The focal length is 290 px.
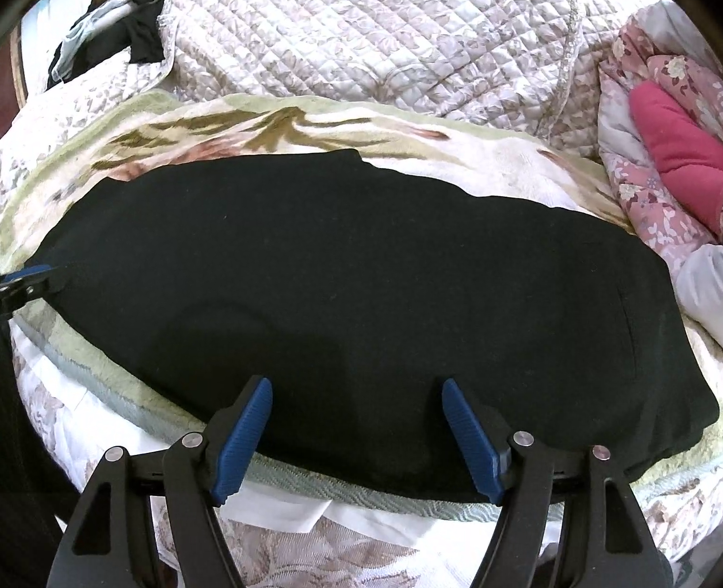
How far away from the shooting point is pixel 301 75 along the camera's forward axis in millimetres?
398

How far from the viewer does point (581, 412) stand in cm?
9.6

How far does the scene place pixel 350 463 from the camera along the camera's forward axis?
0.322ft

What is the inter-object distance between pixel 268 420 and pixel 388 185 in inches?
6.66

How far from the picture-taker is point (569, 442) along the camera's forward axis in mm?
90

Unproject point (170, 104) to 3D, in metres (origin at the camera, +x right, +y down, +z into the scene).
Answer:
(-0.384, -0.391, 0.408)

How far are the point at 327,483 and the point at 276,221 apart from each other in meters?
0.145

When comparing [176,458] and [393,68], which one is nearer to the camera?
[176,458]

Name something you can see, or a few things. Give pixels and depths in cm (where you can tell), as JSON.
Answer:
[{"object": "quilted coverlet", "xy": [381, 47]}, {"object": "pink floral comforter", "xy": [667, 142]}, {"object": "floral fleece blanket", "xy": [453, 142], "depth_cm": 31.2}]

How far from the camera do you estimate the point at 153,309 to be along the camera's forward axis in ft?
0.427

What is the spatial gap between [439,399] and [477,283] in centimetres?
6.5

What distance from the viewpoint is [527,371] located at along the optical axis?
11.3 cm

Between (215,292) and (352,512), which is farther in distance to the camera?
(215,292)

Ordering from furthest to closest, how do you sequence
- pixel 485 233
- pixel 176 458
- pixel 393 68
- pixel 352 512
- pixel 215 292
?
pixel 393 68 → pixel 485 233 → pixel 215 292 → pixel 352 512 → pixel 176 458

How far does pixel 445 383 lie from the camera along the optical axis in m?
0.108

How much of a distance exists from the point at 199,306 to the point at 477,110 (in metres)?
0.478

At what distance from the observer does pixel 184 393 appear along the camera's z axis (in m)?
0.108

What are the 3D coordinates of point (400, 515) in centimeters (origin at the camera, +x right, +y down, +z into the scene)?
(1.7, 9.5, 9.8)
